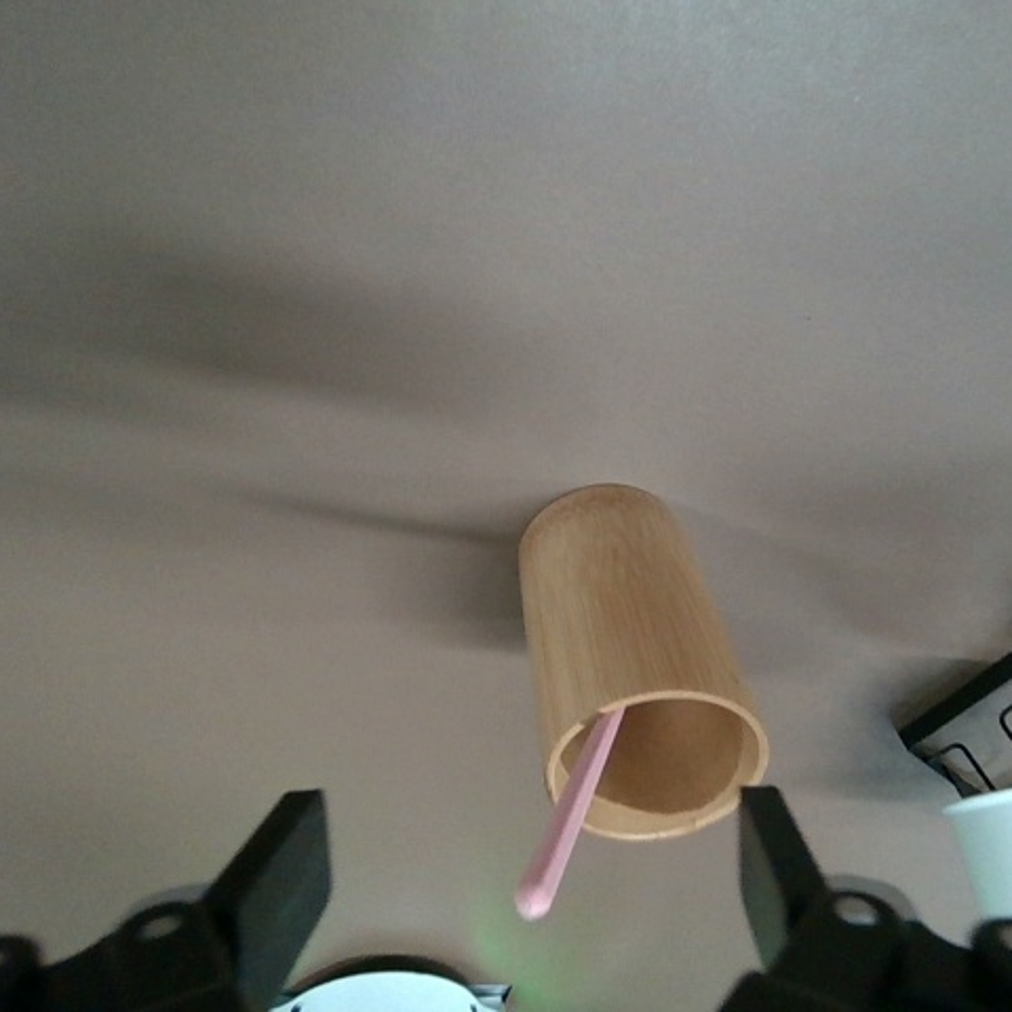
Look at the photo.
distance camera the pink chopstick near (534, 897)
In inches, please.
Looking through the camera, the pink chopstick near (534, 897) is about 7.1 in away.

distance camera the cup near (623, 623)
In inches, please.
Looking through the camera, the cup near (623, 623) is about 11.5 in away.

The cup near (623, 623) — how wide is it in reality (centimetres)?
The width of the cup near (623, 623) is 7.5 cm.

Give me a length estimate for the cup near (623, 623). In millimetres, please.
The length of the cup near (623, 623) is about 145 mm.

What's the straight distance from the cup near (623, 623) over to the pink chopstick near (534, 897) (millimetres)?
Straight-line distance, the cup near (623, 623) to the pink chopstick near (534, 897): 122 mm.

